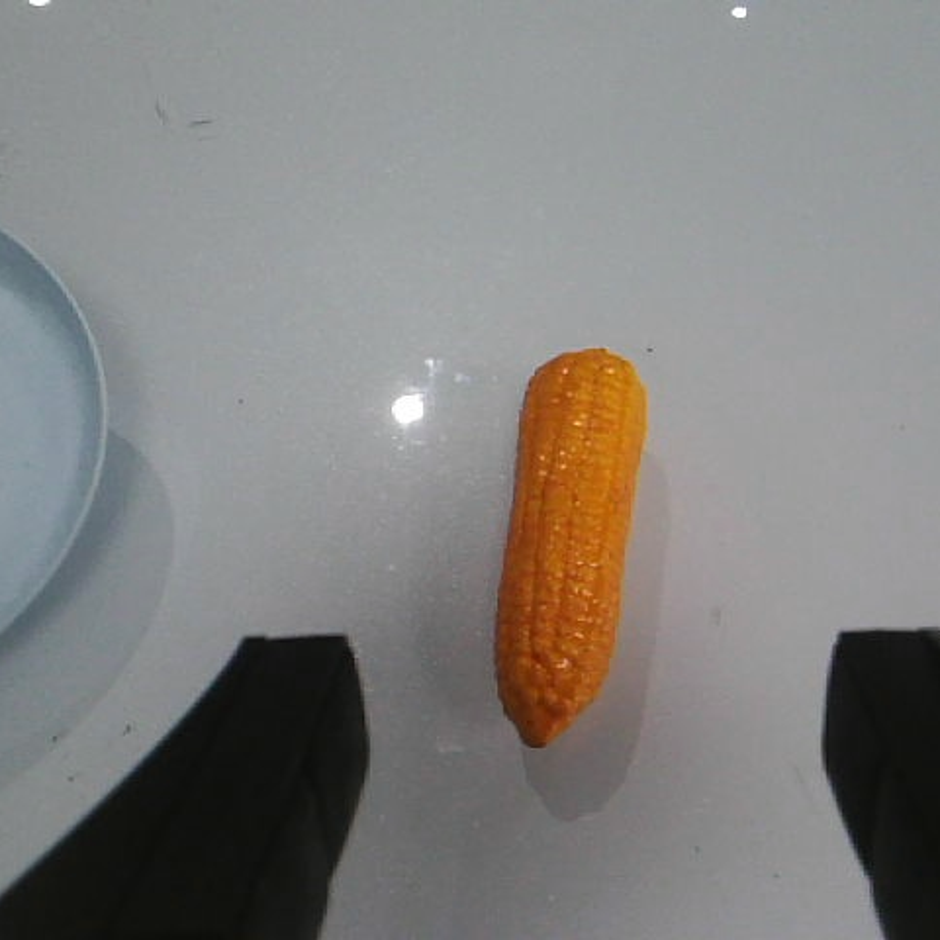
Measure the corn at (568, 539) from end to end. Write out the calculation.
Actual size ~ 13.1 cm
Endpoints: (545, 743), (591, 350)
Size in pixels = sqrt((591 - 545)**2 + (743 - 350)**2) = 396 px
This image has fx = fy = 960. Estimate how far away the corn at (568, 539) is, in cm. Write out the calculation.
Distance from the camera = focal length * actual size / size in pixels = 960 * 13.1 / 396 = 31.8 cm
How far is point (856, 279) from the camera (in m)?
0.401
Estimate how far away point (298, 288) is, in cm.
40.5
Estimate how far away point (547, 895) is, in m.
0.292
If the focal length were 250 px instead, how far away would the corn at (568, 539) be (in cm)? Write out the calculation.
Distance from the camera = focal length * actual size / size in pixels = 250 * 13.1 / 396 = 8.3 cm
